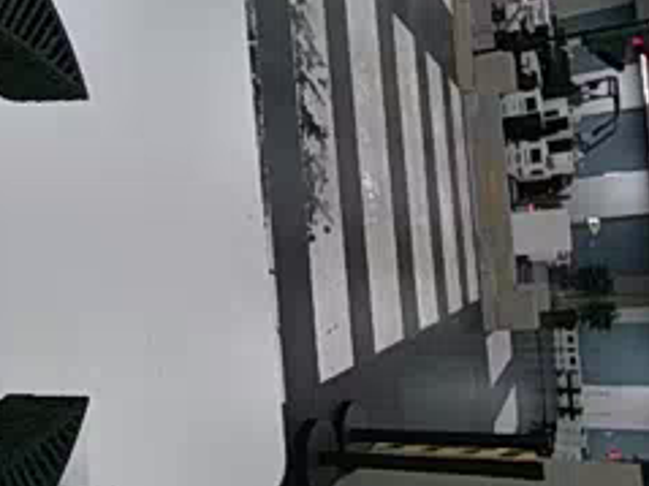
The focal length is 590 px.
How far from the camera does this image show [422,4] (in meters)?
5.098

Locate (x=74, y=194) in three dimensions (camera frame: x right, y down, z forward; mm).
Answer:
(-194, -38, 448)

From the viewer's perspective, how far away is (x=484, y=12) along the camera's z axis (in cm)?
760.3

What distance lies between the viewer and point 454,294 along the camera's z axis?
522.5 centimetres

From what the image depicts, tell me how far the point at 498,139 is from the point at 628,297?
26.560 ft

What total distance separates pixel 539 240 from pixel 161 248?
8.568 m

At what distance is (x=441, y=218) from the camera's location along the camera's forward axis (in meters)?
4.960

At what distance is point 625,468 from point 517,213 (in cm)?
620.4

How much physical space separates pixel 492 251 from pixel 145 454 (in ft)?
21.739

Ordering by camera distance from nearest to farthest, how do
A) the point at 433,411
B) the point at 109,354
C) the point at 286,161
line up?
1. the point at 109,354
2. the point at 286,161
3. the point at 433,411

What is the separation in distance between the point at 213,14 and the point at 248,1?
1787 mm

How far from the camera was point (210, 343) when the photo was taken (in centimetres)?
59.0

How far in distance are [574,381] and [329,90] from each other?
13.028 meters

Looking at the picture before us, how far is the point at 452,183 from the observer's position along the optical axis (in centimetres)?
555.8

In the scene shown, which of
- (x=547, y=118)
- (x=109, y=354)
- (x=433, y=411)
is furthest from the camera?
(x=547, y=118)

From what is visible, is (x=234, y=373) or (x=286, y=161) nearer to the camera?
(x=234, y=373)

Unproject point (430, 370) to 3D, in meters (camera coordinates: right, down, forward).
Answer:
(0.746, 0.910, 4.244)

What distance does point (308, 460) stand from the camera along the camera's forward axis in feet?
7.695

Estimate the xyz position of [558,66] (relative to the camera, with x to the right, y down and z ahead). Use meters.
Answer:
(3.572, -2.718, 9.237)

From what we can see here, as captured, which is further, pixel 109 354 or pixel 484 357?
pixel 484 357

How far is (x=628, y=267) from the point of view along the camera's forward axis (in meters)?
13.685

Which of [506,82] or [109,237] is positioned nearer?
[109,237]

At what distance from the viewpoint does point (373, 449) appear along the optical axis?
2.973m
